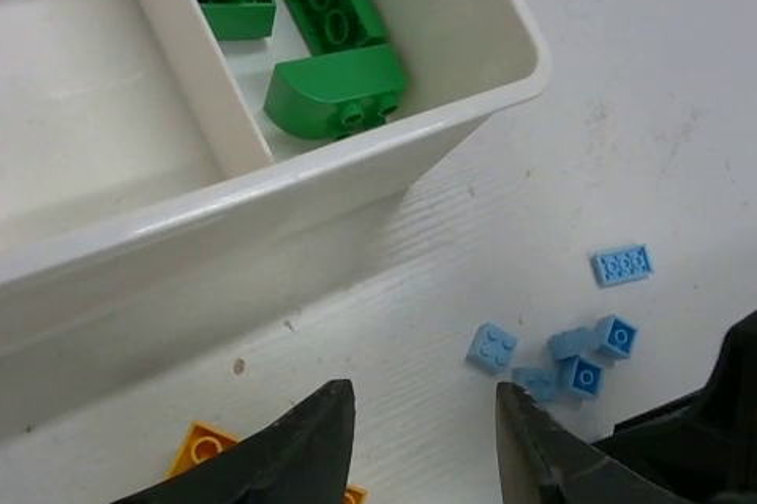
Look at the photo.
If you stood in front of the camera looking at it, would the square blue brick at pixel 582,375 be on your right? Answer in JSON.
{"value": "no"}
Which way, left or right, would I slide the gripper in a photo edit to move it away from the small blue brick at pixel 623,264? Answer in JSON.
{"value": "left"}
